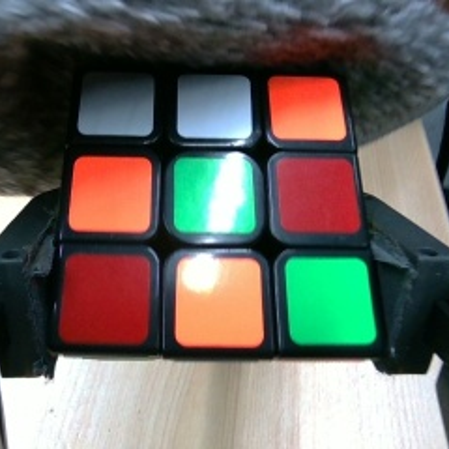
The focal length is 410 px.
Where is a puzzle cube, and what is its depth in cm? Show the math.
Pixel: (212, 212)
Edges: (62, 212), (364, 217)
Apparent size = sqrt((364 - 62)^2 + (217 - 212)^2) = 302 px
Actual size ≈ 6.1 cm
Distance from the camera = focal length * actual size / apparent size = 410 * 6.1 / 302 = 8.3 cm
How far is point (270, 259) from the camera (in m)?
0.081
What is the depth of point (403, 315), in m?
0.078
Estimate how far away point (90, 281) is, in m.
0.079
